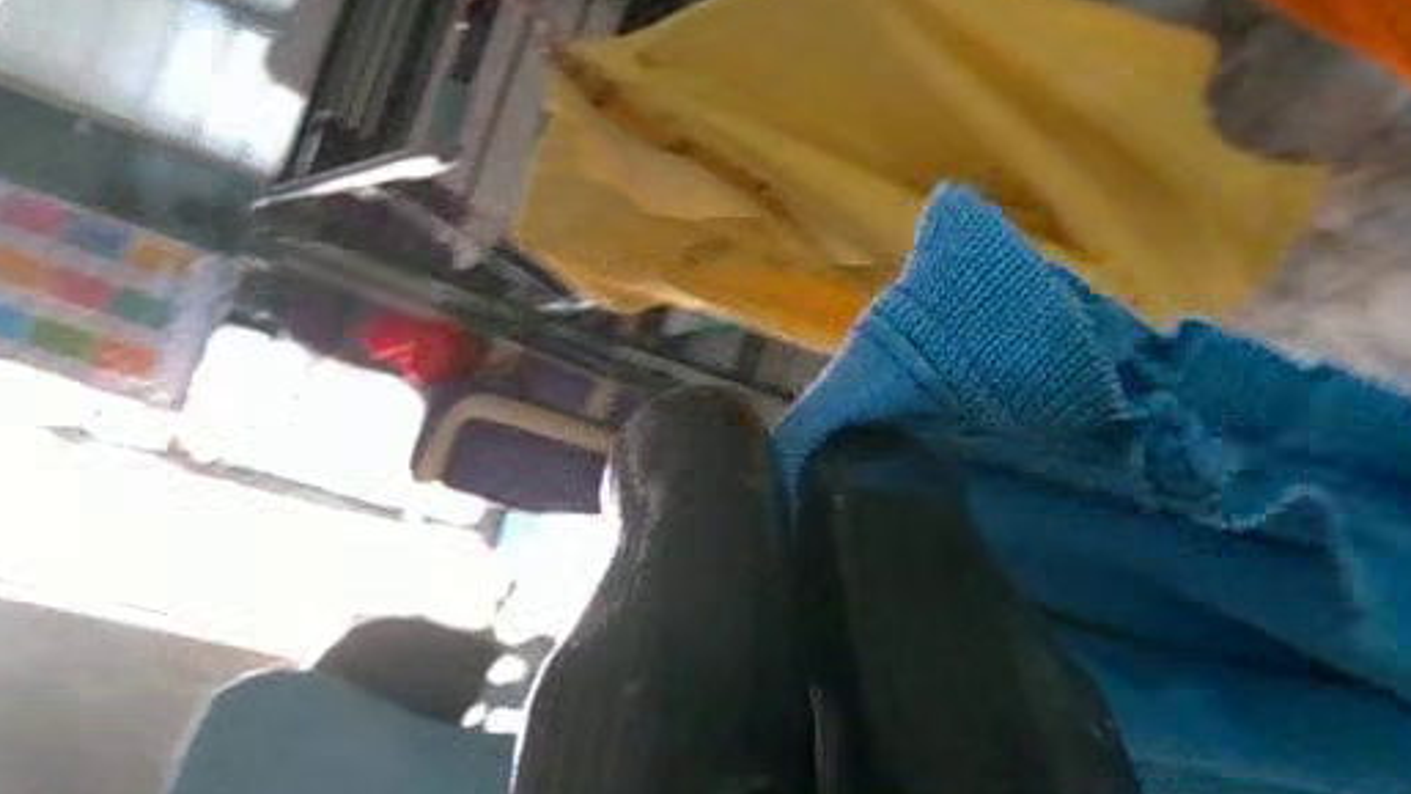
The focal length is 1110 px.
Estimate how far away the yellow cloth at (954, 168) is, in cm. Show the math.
True size ≈ 55.0 cm
Edges: (553, 89), (1297, 236)
Size in pixels = sqrt((1297 - 553)^2 + (236 - 89)^2) = 758 px
Depth = focal length * true size / size in pixels = 1110 * 55.0 / 758 = 80.5 cm
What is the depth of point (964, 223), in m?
0.090
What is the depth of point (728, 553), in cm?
7.1
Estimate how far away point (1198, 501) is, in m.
0.096
